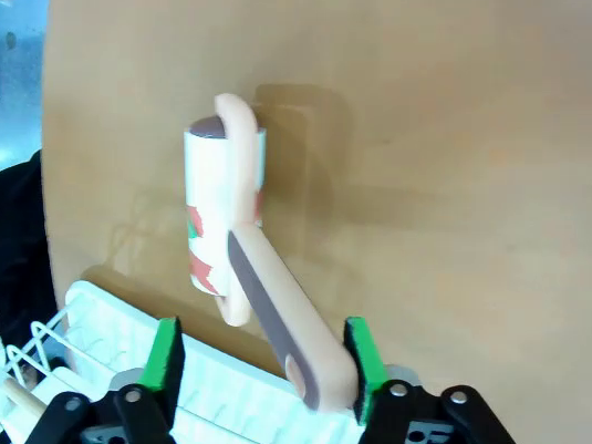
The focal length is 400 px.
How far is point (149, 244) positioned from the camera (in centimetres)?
32.4

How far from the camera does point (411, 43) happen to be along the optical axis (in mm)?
199

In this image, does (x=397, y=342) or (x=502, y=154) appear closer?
(x=502, y=154)

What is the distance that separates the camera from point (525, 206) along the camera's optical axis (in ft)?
0.718

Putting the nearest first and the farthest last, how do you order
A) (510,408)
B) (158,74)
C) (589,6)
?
(589,6) < (158,74) < (510,408)

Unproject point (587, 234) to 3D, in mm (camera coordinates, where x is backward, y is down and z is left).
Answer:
(-211, 7, -188)

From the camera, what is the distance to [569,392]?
0.869ft

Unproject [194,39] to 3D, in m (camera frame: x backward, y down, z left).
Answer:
(-0.233, -0.117, 0.064)

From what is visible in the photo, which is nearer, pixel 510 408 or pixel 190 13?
pixel 190 13

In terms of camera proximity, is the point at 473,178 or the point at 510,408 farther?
the point at 510,408

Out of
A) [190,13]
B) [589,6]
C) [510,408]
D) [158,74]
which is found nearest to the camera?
[589,6]

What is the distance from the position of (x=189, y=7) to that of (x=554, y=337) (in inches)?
13.52

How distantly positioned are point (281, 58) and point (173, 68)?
0.077m

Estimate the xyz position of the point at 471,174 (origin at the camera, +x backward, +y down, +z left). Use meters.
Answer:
(-0.221, -0.028, -0.104)

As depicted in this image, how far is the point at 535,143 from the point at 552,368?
0.184 m

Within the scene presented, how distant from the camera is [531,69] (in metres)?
0.184

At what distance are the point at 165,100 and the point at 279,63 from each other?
0.087 metres

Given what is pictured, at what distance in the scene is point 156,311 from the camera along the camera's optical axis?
36.0 centimetres

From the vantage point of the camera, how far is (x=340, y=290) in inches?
11.28

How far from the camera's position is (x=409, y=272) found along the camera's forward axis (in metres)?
0.264

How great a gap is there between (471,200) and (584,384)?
0.206 meters

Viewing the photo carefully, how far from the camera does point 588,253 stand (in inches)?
8.47

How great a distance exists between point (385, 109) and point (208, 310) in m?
0.221
